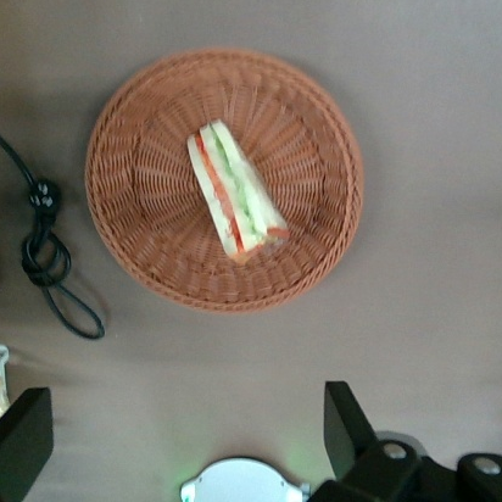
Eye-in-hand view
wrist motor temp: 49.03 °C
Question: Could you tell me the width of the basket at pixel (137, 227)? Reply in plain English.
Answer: About 29.1 cm.

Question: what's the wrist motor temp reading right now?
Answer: 49.03 °C

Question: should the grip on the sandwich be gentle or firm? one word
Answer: Gentle

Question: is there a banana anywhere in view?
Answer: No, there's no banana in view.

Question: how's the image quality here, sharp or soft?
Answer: It's a bit soft and low-res, but the main objects are still easy to make out.

